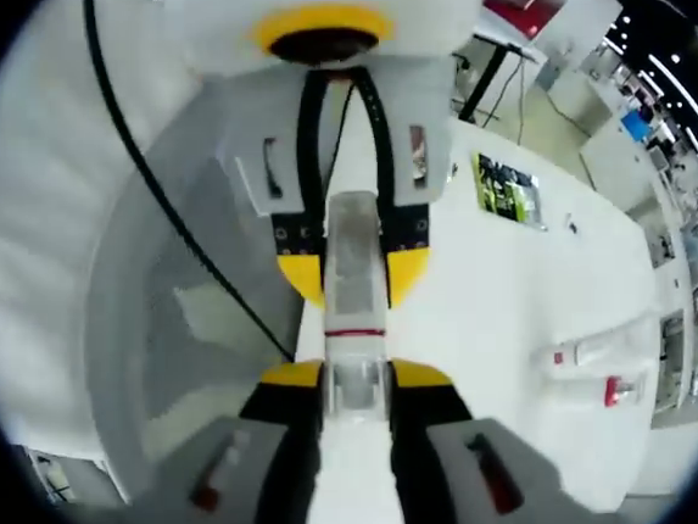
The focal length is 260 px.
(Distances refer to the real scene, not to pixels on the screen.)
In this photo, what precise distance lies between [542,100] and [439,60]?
4028 millimetres

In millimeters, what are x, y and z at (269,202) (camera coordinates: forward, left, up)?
(102, 33, 25)

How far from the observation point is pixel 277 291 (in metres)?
0.262

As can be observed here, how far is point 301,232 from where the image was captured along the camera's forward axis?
4.31 inches

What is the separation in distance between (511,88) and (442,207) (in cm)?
199.8

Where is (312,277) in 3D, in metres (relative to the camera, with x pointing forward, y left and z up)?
(0.124, 0.018, -0.007)

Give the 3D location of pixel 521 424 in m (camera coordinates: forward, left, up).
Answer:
(0.236, -0.233, -0.229)

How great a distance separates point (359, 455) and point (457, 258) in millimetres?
257

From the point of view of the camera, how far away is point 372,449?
21.7 centimetres

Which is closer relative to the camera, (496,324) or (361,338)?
(361,338)

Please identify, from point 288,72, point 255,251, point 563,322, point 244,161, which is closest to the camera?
point 288,72

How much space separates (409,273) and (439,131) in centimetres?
6.6

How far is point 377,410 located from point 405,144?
0.349 ft

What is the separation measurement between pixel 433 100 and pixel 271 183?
0.072 metres

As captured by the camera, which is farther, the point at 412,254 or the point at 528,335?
the point at 528,335

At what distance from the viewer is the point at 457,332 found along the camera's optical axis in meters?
0.270

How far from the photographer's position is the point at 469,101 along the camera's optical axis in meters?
0.613

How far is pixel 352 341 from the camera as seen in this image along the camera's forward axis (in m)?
0.107

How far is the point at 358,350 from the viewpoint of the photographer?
10.5 cm

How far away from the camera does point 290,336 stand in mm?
250

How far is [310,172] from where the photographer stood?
10.3cm

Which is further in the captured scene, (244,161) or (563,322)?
(563,322)

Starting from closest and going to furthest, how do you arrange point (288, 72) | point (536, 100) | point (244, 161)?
point (288, 72), point (244, 161), point (536, 100)
